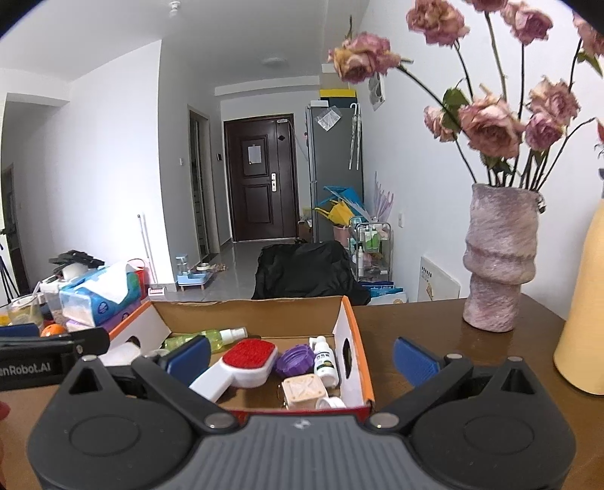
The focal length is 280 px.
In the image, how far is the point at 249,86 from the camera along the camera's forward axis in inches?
145.97

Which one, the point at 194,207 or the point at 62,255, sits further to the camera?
the point at 194,207

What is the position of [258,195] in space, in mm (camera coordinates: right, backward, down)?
(-756, -4560, -1292)

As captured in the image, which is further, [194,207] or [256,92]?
[256,92]

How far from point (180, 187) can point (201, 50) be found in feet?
5.701

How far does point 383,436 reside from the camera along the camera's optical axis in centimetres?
5.0

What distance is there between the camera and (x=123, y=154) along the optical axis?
2233 mm

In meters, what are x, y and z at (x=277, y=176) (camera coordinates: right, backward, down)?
(-0.434, -4.471, -1.592)

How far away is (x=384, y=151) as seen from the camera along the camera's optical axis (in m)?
1.936

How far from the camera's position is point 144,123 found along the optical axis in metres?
2.152

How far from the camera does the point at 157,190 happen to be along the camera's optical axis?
7.818 feet

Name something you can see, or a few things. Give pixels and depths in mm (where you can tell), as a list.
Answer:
- brown wooden tabletop (415, 320): 468 mm
- small white dropper bottle (327, 362): 329 mm
- beige square block (304, 392)
- mottled pink ceramic vase (498, 260): 354 mm
- purple ribbed cap (295, 360): 337 mm

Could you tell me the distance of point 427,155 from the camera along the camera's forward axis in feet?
3.927

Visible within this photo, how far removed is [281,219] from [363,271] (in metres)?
2.935

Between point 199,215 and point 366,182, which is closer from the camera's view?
point 366,182

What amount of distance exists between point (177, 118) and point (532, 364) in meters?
3.465

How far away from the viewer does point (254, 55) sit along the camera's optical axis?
2.754m

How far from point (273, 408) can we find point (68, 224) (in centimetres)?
354.6
